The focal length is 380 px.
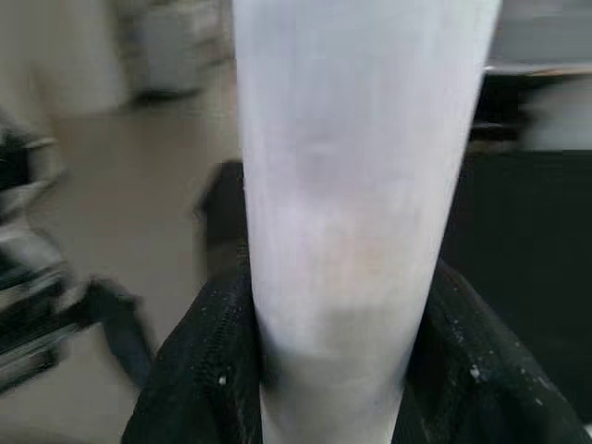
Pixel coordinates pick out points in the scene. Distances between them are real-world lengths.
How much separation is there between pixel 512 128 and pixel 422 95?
995mm

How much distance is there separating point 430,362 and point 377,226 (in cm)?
3.1

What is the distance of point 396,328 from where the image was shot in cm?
6.3

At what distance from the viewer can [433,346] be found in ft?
0.217

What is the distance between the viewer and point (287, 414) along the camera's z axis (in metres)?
0.076

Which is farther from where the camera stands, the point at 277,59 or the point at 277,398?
the point at 277,398

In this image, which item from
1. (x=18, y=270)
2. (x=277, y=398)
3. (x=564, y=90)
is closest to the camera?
(x=277, y=398)

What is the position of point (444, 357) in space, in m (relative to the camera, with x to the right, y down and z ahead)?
(0.025, 0.023, 0.064)

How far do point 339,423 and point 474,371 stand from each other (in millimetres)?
30

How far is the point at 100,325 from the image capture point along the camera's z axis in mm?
185

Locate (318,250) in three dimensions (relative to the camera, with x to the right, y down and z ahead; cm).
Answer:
(0.3, 0.4, 5.6)

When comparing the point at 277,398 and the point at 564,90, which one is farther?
the point at 564,90

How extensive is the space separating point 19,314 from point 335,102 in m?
0.189

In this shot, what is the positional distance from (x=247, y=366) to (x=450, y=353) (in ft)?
0.115

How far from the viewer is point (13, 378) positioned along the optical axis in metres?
0.171

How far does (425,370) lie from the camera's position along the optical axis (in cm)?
7.0

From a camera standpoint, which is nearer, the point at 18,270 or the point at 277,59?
the point at 277,59

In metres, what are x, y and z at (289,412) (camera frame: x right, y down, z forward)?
(-0.002, 0.038, 0.075)

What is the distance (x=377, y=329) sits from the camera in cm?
6.2

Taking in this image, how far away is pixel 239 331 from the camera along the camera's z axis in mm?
63

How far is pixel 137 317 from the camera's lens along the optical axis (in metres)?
0.174

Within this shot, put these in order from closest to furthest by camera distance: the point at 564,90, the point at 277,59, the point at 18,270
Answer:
1. the point at 277,59
2. the point at 18,270
3. the point at 564,90

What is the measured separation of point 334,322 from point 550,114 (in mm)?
1026
